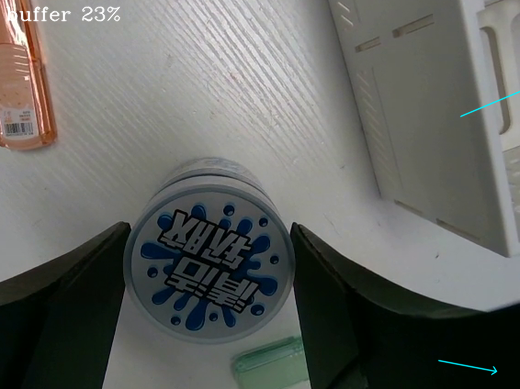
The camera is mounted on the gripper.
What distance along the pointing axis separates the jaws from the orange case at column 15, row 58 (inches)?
2.8 inches.
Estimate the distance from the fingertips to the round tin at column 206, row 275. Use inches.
0.8 inches.
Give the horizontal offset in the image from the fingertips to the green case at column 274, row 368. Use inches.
Right: 1.4 inches.
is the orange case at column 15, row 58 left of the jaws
Yes.
